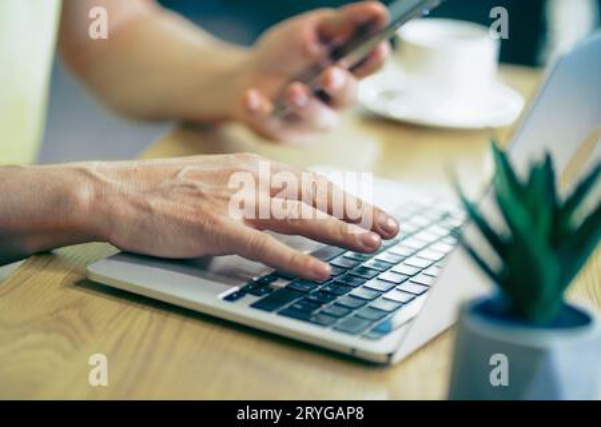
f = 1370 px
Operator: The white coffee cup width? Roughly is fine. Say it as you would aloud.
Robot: four inches
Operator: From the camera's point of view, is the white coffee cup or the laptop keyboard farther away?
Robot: the white coffee cup
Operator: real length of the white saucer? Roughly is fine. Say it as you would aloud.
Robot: six inches
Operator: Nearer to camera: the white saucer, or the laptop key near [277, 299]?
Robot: the laptop key
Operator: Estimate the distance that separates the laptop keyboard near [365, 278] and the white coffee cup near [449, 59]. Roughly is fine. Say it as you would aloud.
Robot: eighteen inches
